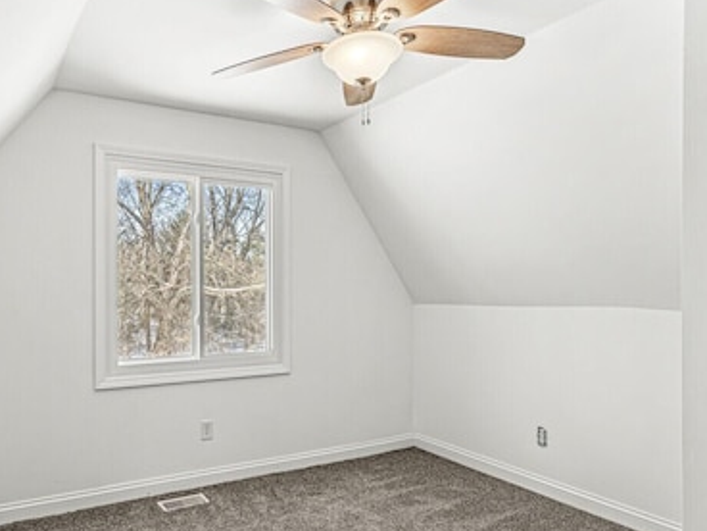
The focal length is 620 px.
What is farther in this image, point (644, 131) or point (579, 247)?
point (579, 247)

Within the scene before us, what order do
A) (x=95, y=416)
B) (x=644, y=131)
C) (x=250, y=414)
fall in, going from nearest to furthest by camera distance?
(x=644, y=131) → (x=95, y=416) → (x=250, y=414)

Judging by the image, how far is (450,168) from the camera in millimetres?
3589

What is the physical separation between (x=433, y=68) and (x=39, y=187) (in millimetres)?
2097

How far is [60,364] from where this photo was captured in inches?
123

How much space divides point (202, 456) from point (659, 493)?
2.41m

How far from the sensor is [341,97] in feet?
11.6

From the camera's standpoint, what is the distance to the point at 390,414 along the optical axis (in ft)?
14.9

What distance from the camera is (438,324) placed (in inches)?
178

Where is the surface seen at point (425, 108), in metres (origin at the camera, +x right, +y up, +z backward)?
(0.36, 0.82, -3.41)

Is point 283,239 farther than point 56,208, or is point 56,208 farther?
point 283,239

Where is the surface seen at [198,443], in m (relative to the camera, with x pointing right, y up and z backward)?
(-0.94, -1.08, -3.63)

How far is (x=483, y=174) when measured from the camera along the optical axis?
346cm

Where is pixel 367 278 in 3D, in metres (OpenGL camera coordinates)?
(0.08, -0.09, -4.45)

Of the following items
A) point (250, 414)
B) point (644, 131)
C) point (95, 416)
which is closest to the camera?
point (644, 131)

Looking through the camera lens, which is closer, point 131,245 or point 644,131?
point 644,131

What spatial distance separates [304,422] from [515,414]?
132 cm

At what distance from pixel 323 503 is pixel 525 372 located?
57.7 inches

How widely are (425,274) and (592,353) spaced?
3.92 ft

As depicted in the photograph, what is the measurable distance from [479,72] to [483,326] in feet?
5.79

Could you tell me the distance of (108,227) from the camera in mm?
3324

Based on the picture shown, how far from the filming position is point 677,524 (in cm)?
317

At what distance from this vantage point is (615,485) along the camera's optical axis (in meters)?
3.47
